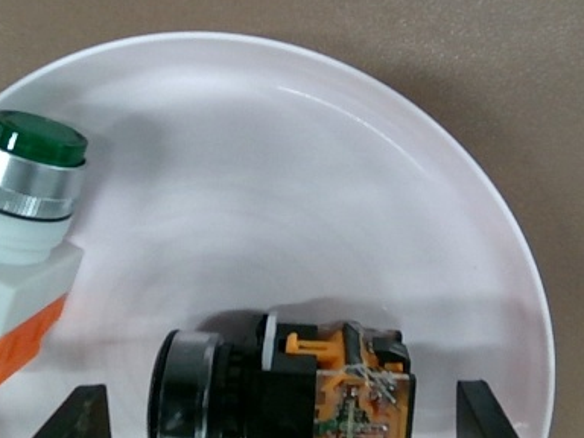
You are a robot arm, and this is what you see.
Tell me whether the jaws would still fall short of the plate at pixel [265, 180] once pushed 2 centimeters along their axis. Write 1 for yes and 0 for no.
0
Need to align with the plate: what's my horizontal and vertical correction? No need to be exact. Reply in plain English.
0 centimeters to the left and 6 centimeters up in the gripper's own frame.
